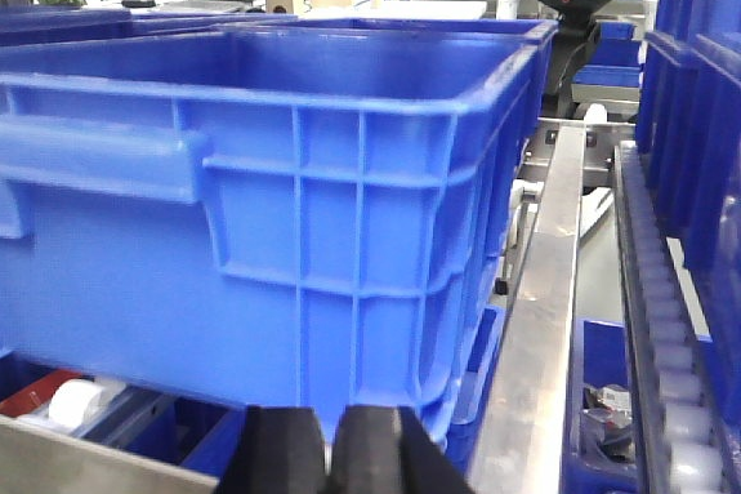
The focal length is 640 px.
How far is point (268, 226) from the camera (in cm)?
27.6
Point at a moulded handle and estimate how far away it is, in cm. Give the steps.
Position in the image: (103, 158)
Edges: (89, 190), (97, 122)
Span in the image = √((97 − 89)² + (190 − 122)²) = 68 px
Actual span ≈ 2.9 cm
Distance from the camera = focal length × actual span ÷ span in the image = 640 × 2.9 ÷ 68 = 27.3 cm
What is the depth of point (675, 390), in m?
0.375
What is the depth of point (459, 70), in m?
0.596
